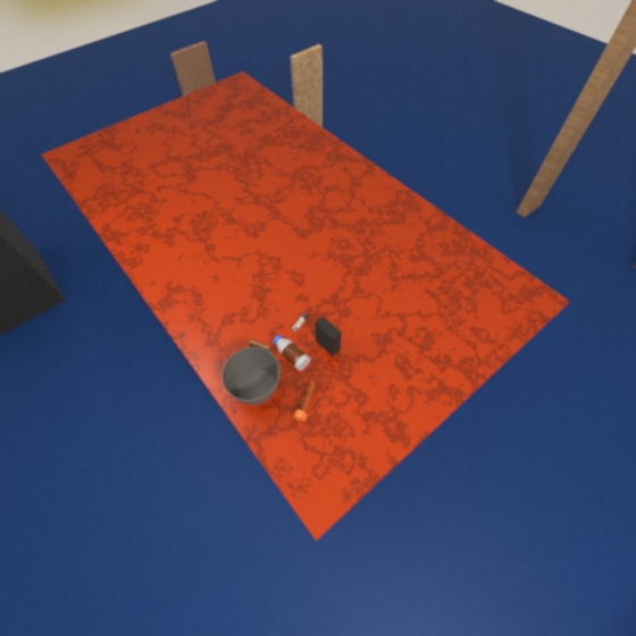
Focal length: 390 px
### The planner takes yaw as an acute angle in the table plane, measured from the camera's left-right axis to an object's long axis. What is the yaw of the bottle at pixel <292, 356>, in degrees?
45

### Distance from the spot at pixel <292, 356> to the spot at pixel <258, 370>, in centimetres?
11.1

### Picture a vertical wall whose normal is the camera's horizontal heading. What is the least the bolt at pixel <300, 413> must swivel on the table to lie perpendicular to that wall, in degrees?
20

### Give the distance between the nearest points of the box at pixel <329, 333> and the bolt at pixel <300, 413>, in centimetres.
10.2

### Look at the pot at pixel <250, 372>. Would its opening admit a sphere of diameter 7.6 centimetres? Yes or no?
yes

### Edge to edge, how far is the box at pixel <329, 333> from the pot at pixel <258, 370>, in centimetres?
14.3

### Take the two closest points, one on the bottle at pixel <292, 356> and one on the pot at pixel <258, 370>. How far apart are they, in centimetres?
4.6

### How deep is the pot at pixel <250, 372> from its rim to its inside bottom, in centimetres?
9.1

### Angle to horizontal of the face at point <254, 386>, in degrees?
0

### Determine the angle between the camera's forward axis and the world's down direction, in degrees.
32

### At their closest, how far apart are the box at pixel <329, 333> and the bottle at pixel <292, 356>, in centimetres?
5.8

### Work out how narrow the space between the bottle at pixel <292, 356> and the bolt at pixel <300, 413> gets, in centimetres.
4.3

